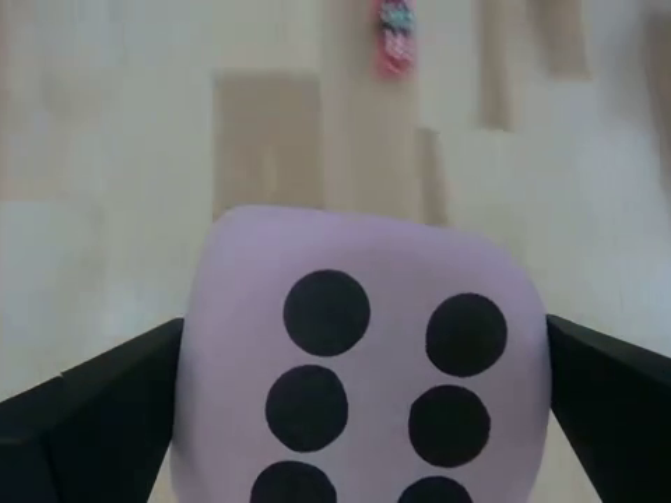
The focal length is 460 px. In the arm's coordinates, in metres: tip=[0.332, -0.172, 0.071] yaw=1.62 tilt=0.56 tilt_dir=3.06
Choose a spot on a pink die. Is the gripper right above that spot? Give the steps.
Pink die: at (362, 384)
Spot straight below the gripper: (369, 335)
Error right in the picture ≈ -0.004 m
Error up in the picture ≈ -0.010 m
Picture right, in the arm's axes = (cos(yaw), sin(yaw)) = (cos(1.62), sin(1.62)) = (-0.049, 0.999)
Picture up, in the arm's axes = (-sin(yaw), cos(yaw)) = (-0.999, -0.049)
Move = error right × picture right + error up × picture up = -0.004 × (-0.049, 0.999) + (-0.010) × (-0.999, -0.049) = (0.010, -0.004) m
Goal = tip + move = (0.332, -0.172) + (0.010, -0.004) = (0.342, -0.176) m
Length of the move = √(0.010² + (-0.004)²) = 0.011 m
Lined up (within 0.02 m)? 0.011 < 0.02, so yes
